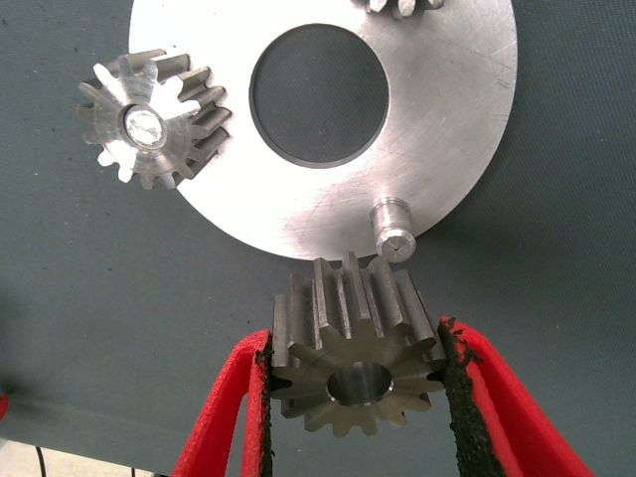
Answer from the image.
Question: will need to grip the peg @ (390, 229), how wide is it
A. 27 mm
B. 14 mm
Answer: B.

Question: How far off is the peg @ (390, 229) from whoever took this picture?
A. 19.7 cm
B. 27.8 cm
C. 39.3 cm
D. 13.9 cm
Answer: D.

